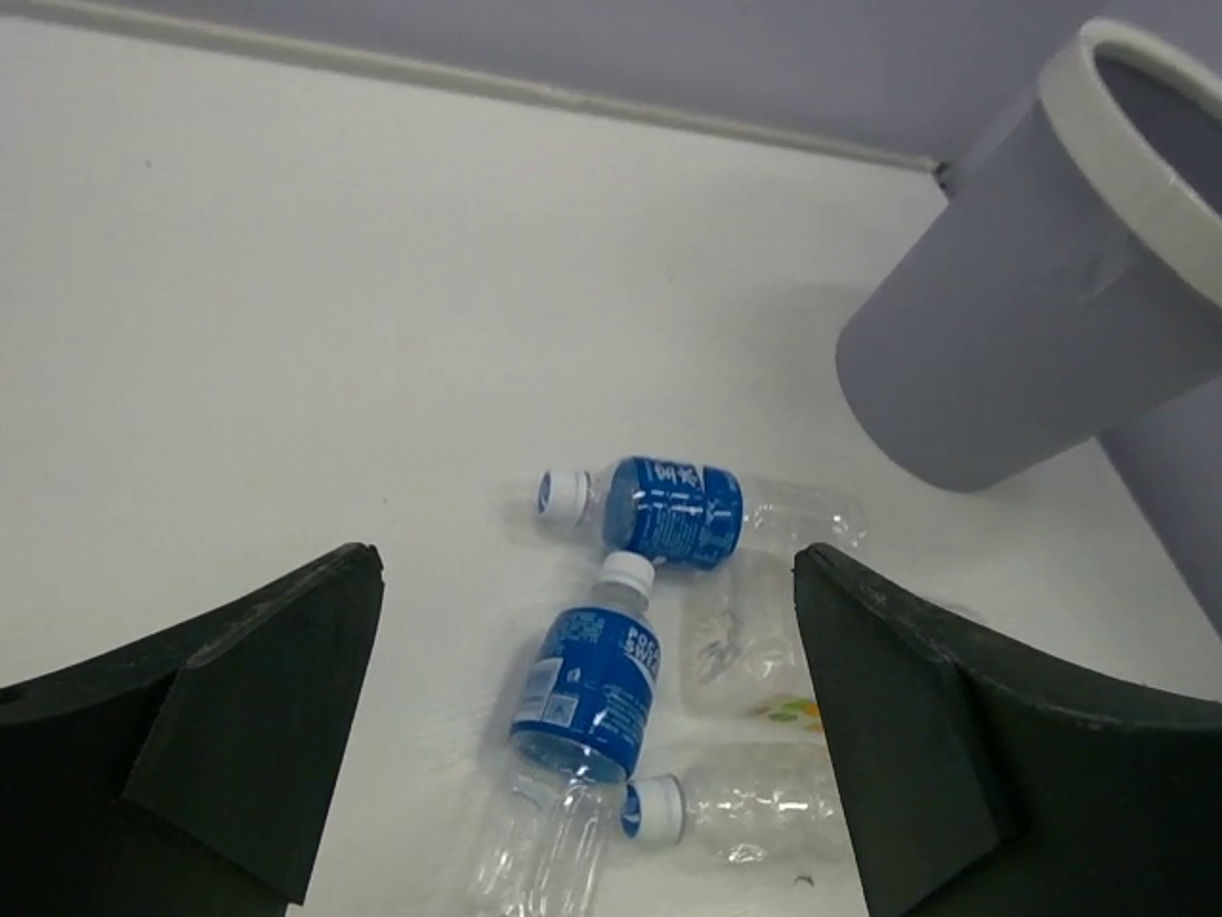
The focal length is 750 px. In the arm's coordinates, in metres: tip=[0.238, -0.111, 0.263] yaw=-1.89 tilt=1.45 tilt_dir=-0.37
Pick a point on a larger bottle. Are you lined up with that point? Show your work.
Larger bottle: at (548, 812)
Going straight down, the gripper lands at: (396, 768)
Error right in the image ≈ 0.078 m
Error up in the image ≈ -0.015 m
Image right, in the arm's axes = (cos(yaw), sin(yaw)) = (cos(-1.89), sin(-1.89)) = (-0.314, -0.949)
Image up, in the arm's axes = (-sin(yaw), cos(yaw)) = (0.949, -0.314)
Move = error right × image right + error up × image up = 0.078 × (-0.314, -0.949) + (-0.015) × (0.949, -0.314) = (-0.039, -0.069) m
Target = tip + move = (0.238, -0.111) + (-0.039, -0.069) = (0.199, -0.180) m
Distance to move = √((-0.039)² + (-0.069)²) = 0.079 m
Lined up (within 0.02 m)? 0.079 ≥ 0.02, so no
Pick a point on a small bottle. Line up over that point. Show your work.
Small bottle: at (680, 514)
Going straight down, the gripper lands at: (396, 768)
Error right in the image ≈ 0.129 m
Error up in the image ≈ 0.134 m
Image right, in the arm's axes = (cos(yaw), sin(yaw)) = (cos(-1.89), sin(-1.89)) = (-0.314, -0.949)
Image up, in the arm's axes = (-sin(yaw), cos(yaw)) = (0.949, -0.314)
Move = error right × image right + error up × image up = 0.129 × (-0.314, -0.949) + 0.134 × (0.949, -0.314) = (0.087, -0.164) m
Target = tip + move = (0.238, -0.111) + (0.087, -0.164) = (0.325, -0.275) m
Distance to move = √(0.087² + (-0.164)²) = 0.186 m
Lined up before the move (within 0.02 m)? 0.186 ≥ 0.02, so no
